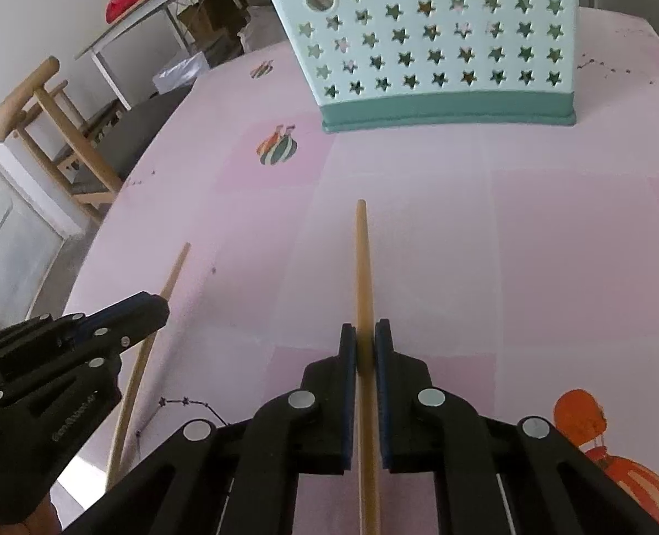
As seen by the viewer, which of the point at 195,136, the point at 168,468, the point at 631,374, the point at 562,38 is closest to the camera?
the point at 168,468

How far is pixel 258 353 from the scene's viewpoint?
0.514ft

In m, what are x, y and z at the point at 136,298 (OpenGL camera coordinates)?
(-0.106, -0.018, -0.162)

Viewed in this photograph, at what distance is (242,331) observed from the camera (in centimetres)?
16.7

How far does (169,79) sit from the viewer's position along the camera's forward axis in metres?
1.155

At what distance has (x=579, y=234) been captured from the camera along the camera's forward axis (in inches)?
5.03

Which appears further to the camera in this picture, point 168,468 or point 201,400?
point 201,400

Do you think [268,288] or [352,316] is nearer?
[352,316]

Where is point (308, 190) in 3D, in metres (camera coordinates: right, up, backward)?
(-0.014, 0.048, -0.209)

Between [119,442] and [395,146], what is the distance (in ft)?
0.824

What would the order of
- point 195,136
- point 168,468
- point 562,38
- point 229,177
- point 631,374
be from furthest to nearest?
point 195,136, point 229,177, point 562,38, point 631,374, point 168,468

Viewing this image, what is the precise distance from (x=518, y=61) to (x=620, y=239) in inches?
4.66

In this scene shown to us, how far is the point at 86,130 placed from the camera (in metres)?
1.130

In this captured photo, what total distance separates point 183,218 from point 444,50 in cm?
22.0

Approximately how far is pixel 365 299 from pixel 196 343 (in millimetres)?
100

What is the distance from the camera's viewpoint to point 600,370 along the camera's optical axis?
0.096 meters

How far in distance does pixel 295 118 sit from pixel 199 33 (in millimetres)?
1824

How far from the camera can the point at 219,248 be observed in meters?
0.209

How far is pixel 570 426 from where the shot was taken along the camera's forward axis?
0.091 metres

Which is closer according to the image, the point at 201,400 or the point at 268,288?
the point at 201,400

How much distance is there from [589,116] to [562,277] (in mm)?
138

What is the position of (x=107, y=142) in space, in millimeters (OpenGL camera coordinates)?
(-622, 326, -734)

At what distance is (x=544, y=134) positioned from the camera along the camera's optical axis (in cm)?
16.7
